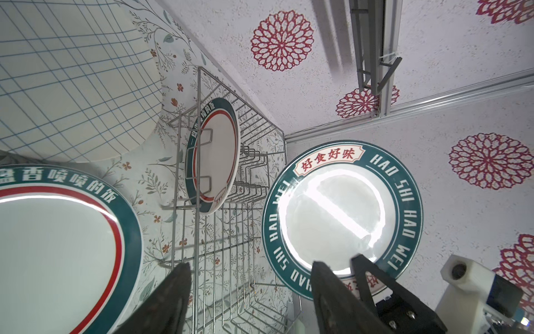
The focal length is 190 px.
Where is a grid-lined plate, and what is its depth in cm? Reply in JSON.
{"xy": [80, 85], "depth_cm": 24.7}
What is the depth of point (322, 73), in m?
0.60
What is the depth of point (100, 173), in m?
0.26
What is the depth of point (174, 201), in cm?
32.9
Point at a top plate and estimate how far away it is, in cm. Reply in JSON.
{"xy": [219, 125], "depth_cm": 31.5}
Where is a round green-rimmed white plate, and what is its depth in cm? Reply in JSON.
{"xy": [343, 208], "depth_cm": 22.7}
